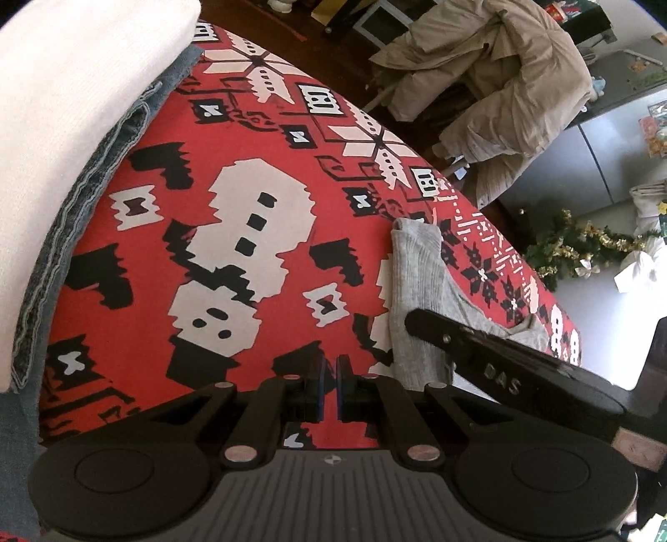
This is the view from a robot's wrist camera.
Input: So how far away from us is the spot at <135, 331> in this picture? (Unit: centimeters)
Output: It's 13.3 cm away.
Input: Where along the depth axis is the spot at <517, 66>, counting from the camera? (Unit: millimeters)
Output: 540 mm.
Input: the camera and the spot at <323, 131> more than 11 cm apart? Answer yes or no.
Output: yes
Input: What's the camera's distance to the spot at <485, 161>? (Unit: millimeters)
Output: Looks like 891 mm.
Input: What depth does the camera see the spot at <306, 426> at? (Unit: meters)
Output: Roughly 0.175 m.
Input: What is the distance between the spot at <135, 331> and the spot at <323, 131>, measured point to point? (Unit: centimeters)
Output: I get 20.0 cm.
